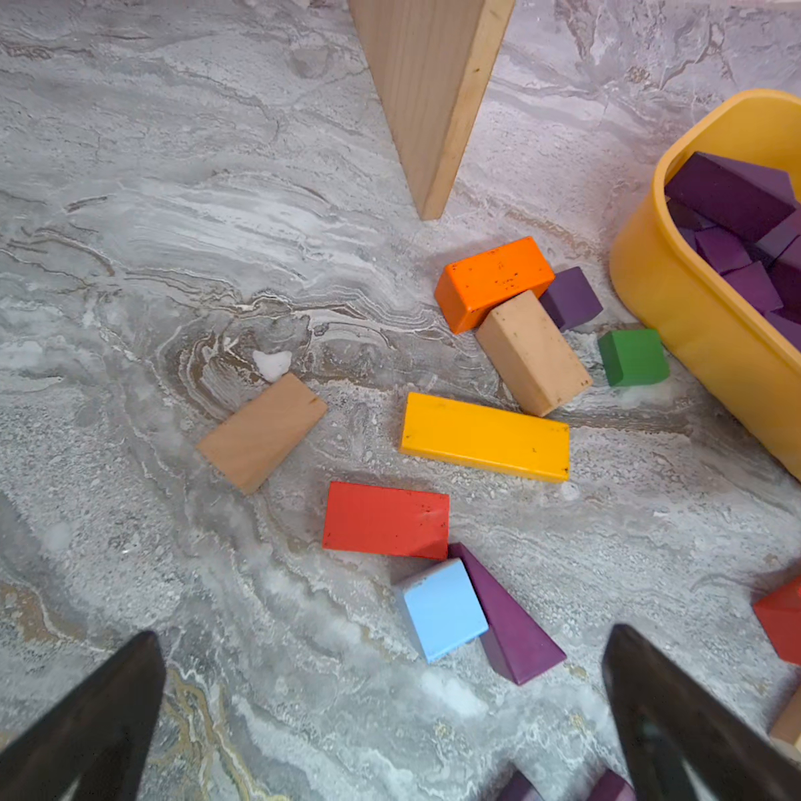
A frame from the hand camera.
Suppose you drive the end effector forward by 50 cm. Would you still come up short of the cube at x=572, y=298? (yes/no)

No

The cube at x=572, y=298 relative to the end effector axis, up/down, as seen from the wrist camera? Tell me briefly.

The cube at x=572, y=298 is 1.2 cm up.

What is the lateral distance, with direction, from the gripper tips to the cube at x=572, y=298? Tell me briefly.

Close to 11.3 cm right.

